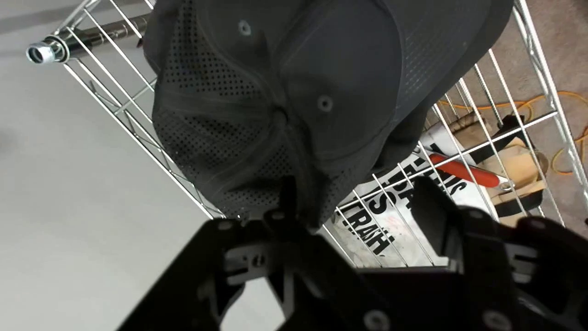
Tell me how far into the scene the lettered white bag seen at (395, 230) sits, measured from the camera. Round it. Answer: 71cm
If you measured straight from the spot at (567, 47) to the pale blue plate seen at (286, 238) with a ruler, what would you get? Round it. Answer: There isn't a pale blue plate in this view.
